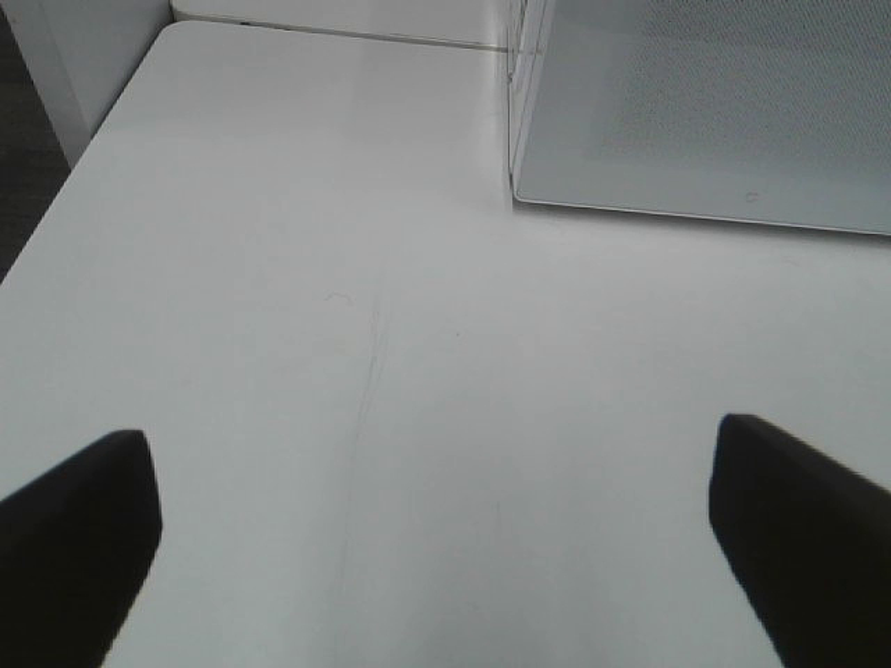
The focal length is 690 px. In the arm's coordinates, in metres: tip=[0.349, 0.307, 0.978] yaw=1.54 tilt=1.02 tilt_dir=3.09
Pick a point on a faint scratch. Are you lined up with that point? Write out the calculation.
Faint scratch: at (371, 380)
Spot straight below the gripper: below the image
Offset right in the image ~ -0.031 m
Offset up in the image ~ 0.175 m
Image right, in the arm's axes = (cos(yaw), sin(yaw)) = (cos(1.54), sin(1.54)) = (0.031, 1.000)
Image up, in the arm's axes = (-sin(yaw), cos(yaw)) = (-1.000, 0.031)
Move = offset right * image right + offset up * image up = -0.031 * (0.031, 1.000) + 0.175 * (-1.000, 0.031) = (-0.176, -0.026) m
Target = tip + move = (0.349, 0.307) + (-0.176, -0.026) = (0.173, 0.281) m
Length of the move = sqrt((-0.176)**2 + (-0.026)**2) = 0.178 m
Lined up (within 0.02 m)? 0.178 >= 0.02, so no
